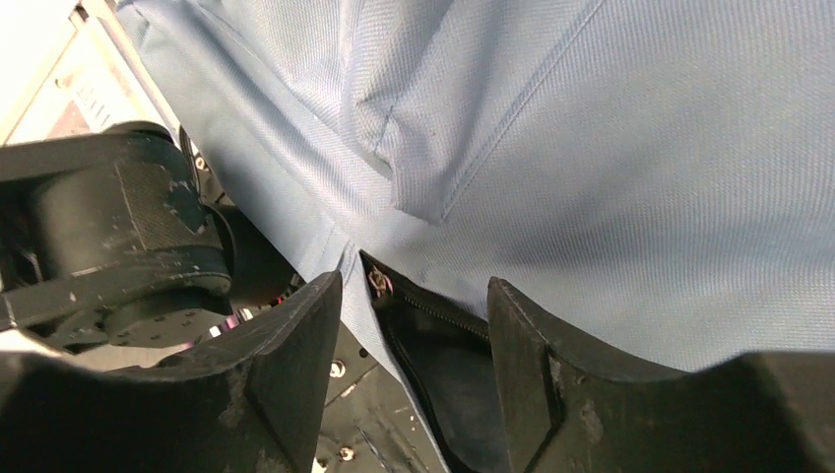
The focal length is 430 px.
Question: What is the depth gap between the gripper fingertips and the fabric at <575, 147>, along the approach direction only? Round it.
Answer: Approximately 3 centimetres

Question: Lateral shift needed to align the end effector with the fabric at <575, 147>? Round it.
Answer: 5 centimetres to the right

